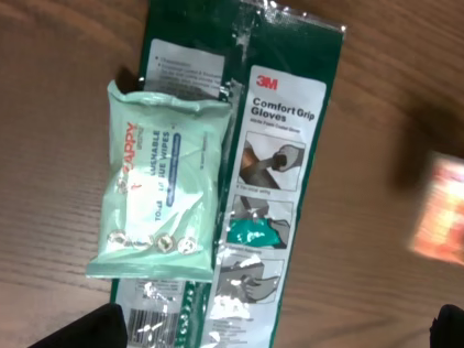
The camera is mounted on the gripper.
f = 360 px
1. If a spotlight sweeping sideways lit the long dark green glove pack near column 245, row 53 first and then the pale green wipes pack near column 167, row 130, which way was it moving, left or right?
Left
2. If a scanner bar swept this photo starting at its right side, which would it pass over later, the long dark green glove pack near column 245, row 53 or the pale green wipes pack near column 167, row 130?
The pale green wipes pack
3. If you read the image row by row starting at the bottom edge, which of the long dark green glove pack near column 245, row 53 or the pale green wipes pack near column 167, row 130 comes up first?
The pale green wipes pack
